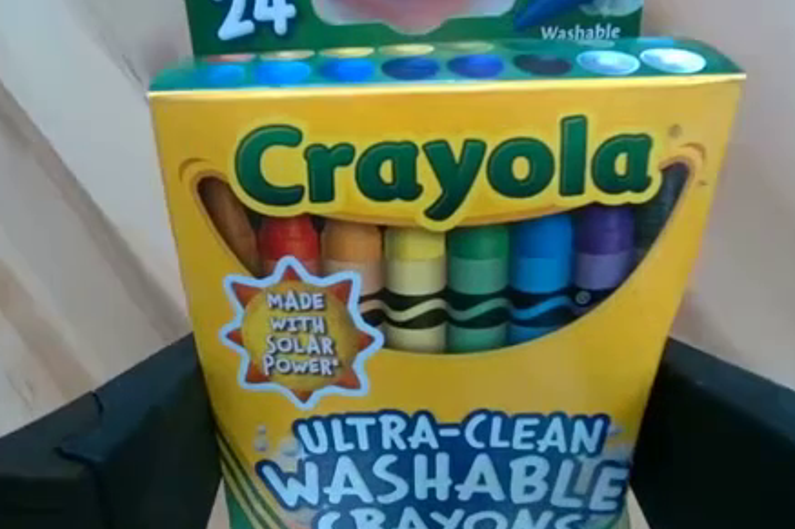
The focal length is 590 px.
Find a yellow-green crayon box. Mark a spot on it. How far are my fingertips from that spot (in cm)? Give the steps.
Where the fingertips would meet: pixel (417, 340), depth ≈ 10.9 cm
Yellow-green crayon box: pixel (439, 193), depth ≈ 6.9 cm
Forward = object depth - fingertip depth = 6.9 - 10.9 = -4.0 cm
Right of the fingertips ≈ -0.1 cm
Down from the fingertips ≈ -2.4 cm
Distance = sqrt(forward^2 + right^2 + down^2) = sqrt((-4.0)^2 + (-0.1)^2 + (-2.4)^2) = 4.7 cm
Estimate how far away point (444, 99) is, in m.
0.07
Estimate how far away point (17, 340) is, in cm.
21.5
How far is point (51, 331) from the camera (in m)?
0.21
